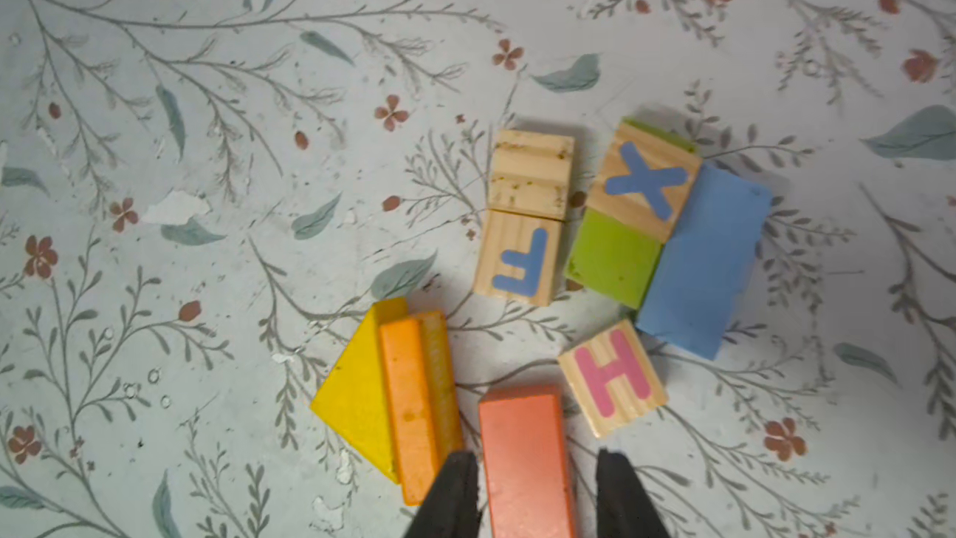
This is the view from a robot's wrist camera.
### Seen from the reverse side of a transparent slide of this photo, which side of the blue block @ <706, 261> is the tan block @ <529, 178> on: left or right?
right

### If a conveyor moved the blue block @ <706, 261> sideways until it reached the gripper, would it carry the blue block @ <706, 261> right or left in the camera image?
left

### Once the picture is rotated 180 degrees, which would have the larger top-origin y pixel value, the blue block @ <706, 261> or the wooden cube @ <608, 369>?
the blue block

